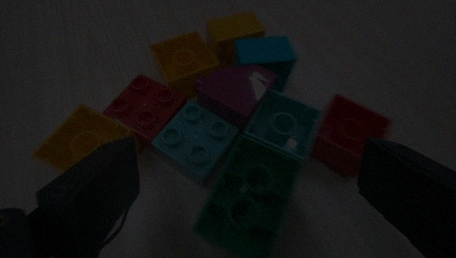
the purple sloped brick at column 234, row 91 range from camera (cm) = 11.6
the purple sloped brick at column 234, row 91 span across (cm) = 3.0
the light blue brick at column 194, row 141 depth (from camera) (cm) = 11.5
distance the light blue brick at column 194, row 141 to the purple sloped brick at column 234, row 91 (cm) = 3.2
